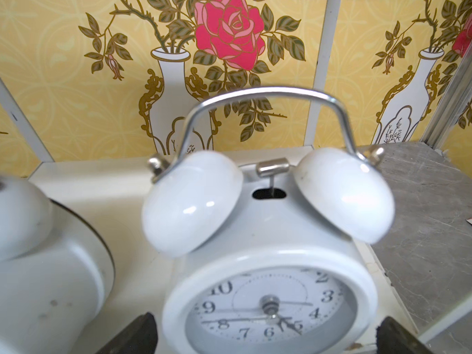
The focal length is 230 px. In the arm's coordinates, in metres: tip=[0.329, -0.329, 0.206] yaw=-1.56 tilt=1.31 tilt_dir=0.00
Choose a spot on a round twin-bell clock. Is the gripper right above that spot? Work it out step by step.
Round twin-bell clock: pixel (271, 301)
Where the gripper would land: (261, 328)
Error right in the picture ≈ 0.003 m
Error up in the picture ≈ 0.003 m
Picture right, in the arm's axes = (cos(yaw), sin(yaw)) = (cos(-1.56), sin(-1.56)) = (0.011, -1.000)
Picture up, in the arm's axes = (-sin(yaw), cos(yaw)) = (1.000, 0.011)
Move = error right × picture right + error up × picture up = 0.003 × (0.011, -1.000) + 0.003 × (1.000, 0.011) = (0.003, -0.003) m
Target = tip + move = (0.329, -0.329) + (0.003, -0.003) = (0.332, -0.332) m
Length of the move = √(0.003² + (-0.003)²) = 0.004 m
Lined up (within 0.02 m)? 0.004 < 0.02, so yes
